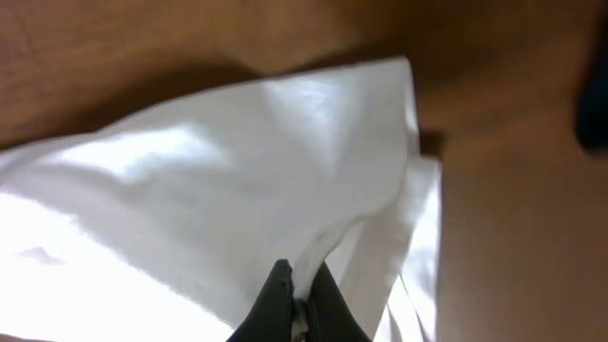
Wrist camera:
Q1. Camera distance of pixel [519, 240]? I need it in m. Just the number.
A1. 0.147

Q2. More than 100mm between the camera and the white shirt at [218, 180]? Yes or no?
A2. yes

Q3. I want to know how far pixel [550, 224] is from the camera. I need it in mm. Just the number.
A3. 140

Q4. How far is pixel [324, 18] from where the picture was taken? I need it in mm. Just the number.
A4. 131

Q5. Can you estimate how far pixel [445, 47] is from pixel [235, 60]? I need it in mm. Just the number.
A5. 94

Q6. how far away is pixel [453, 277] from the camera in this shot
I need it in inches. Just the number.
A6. 6.5

